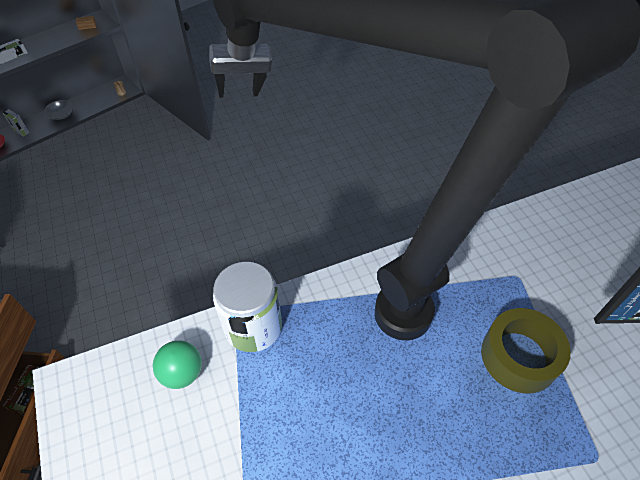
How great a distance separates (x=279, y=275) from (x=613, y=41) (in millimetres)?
1427

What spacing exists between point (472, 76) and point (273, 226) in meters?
1.21

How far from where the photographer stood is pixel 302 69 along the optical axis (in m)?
2.37

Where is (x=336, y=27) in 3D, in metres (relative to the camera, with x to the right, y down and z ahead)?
(0.017, -0.223, 0.540)

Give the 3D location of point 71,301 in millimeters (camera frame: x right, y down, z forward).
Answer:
(-794, 196, 1646)

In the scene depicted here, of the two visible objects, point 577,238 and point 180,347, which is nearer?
point 180,347

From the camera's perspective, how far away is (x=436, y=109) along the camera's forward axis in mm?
2195

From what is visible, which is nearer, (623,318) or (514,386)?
(623,318)

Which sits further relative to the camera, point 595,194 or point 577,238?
point 595,194

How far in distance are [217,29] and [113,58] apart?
0.57 metres

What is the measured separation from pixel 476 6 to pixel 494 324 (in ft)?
1.57

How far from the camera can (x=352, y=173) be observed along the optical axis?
77.74 inches

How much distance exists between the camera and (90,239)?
5.882 ft

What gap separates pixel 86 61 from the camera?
216.7 cm

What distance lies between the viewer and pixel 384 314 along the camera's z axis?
0.77 meters

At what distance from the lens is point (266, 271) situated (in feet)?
2.33

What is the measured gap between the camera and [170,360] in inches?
27.30

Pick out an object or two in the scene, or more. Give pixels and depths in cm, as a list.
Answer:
- jar (248,306): 67.6 cm
